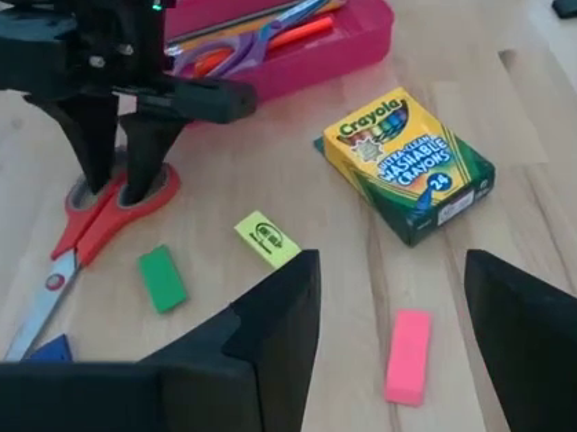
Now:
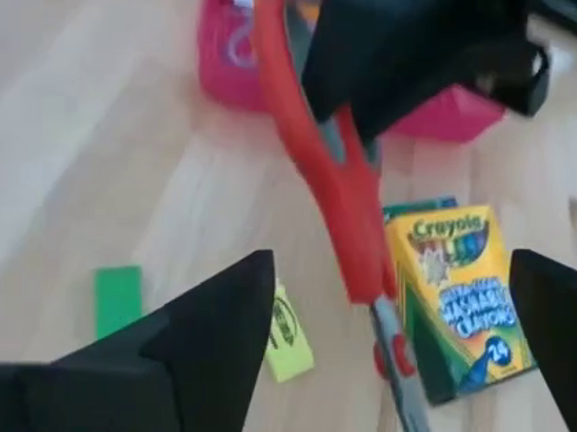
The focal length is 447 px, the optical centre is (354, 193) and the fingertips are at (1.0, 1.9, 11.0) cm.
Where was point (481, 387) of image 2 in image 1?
[430, 212]
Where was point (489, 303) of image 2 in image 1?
[423, 154]
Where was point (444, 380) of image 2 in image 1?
[398, 218]
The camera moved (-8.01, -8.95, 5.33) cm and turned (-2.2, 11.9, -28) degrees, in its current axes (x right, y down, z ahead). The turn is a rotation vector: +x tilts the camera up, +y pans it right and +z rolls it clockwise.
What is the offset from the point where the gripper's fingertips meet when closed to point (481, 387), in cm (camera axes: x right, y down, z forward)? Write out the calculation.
Same point in image 1: (430, 212)
Lens distortion: small
Corrected for the turn = (430, 212) rotated by (2.2, -11.9, 28) degrees = (327, 206)
Parallax in y = 206 − 387 = -181 px
Pixels from centre = 206 − 193 = 13 px
Depth = (focal length × move down − pixels from centre × move ahead) ÷ parallax = (447 × (-8.95) − 13 × 5.33) ÷ (-181) = (-4000.65 − 69.29) ÷ (-181) = -4069.94 ÷ (-181) = 22.5 cm
Right of the camera = (x − centre x) × depth ÷ focal length = (481 − 354) × 22.5 ÷ 447 = 6.4 cm
Down from the camera = (y − centre y) × depth ÷ focal length = (387 − 193) × 22.5 ÷ 447 = 9.8 cm
Offset = (right, down, depth) − fingertips = (6.4, 9.8, 22.5) − (1.0, 1.9, 11.0) = (5.4, 7.9, 11.5) cm
Is that point where the fingertips would close? no
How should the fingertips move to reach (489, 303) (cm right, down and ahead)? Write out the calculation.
Same point in image 1: (423, 154)
Lens distortion: small
Corrected for the turn = (423, 154) rotated by (2.2, -11.9, 28) degrees = (347, 152)
Parallax in y = 152 − 303 = -151 px
Pixels from centre = 152 − 193 = -41 px
Depth = (focal length × move down − pixels from centre × move ahead) ÷ parallax = (447 × (-8.95) − (-41) × 5.33) ÷ (-151) = (-4000.65 − (-218.53)) ÷ (-151) = -3782.12 ÷ (-151) = 25.0 cm
Right of the camera = (x − centre x) × depth ÷ focal length = (489 − 354) × 25.0 ÷ 447 = 7.6 cm
Down from the camera = (y − centre y) × depth ÷ focal length = (303 − 193) × 25.0 ÷ 447 = 6.2 cm
Offset = (right, down, depth) − fingertips = (7.6, 6.2, 25.0) − (1.0, 1.9, 11.0) = (6.6, 4.3, 14.0) cm
Is that point where the fingertips would close? no
